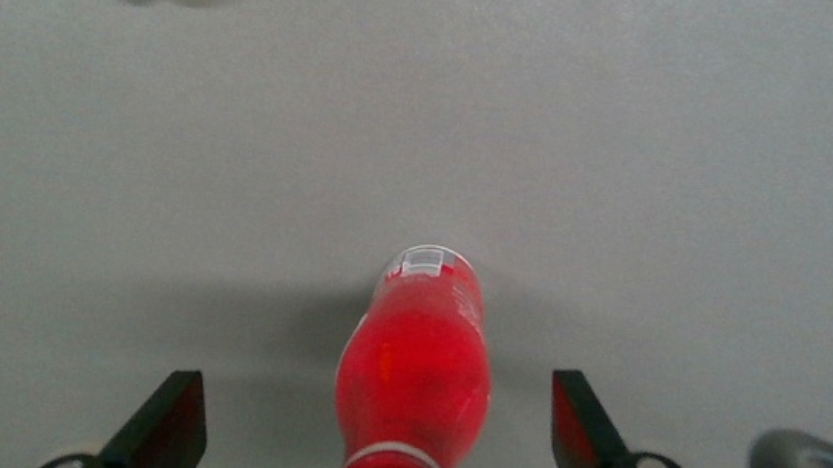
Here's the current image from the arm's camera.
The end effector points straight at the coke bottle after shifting 1 cm to the right and 0 cm down.
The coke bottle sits 15 cm from the camera.
